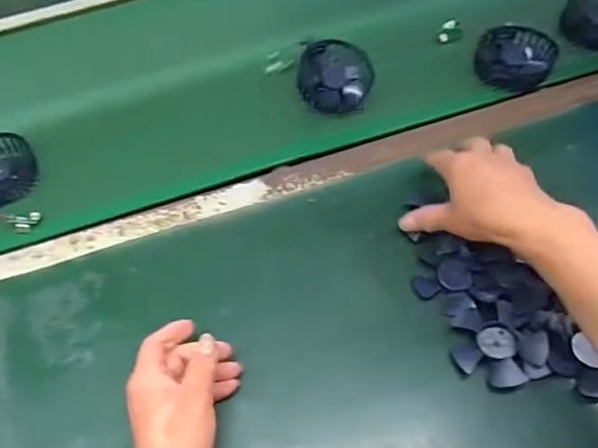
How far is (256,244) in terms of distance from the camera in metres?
0.50

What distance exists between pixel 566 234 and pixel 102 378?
0.39 meters

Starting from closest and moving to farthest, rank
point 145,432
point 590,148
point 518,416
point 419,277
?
point 145,432, point 518,416, point 419,277, point 590,148

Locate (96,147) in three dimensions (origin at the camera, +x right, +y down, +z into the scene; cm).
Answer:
(-27.9, -10.6, 68.2)

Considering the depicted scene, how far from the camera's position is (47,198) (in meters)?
0.66

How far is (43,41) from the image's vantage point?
72.4cm

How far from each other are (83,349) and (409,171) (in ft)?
1.20

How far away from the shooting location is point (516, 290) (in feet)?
1.53

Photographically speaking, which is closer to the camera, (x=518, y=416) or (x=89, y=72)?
(x=518, y=416)

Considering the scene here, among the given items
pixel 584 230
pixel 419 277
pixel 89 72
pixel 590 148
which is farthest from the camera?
pixel 89 72

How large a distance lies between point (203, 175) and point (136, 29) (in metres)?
0.24

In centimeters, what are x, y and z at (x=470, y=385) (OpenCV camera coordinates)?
(14.2, 13.6, 43.5)

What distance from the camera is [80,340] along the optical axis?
44.5 centimetres

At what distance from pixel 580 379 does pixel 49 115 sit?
0.66 m

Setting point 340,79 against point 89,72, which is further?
point 89,72

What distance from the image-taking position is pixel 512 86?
2.109ft

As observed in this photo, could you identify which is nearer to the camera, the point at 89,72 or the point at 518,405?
the point at 518,405

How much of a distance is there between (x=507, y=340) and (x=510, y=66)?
34.9 centimetres

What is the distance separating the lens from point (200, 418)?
0.34 meters

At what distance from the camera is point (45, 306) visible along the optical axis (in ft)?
1.52

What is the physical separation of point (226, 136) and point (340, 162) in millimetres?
220

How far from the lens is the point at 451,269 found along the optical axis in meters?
0.48

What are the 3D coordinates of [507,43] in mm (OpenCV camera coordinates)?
(249, -217, 663)
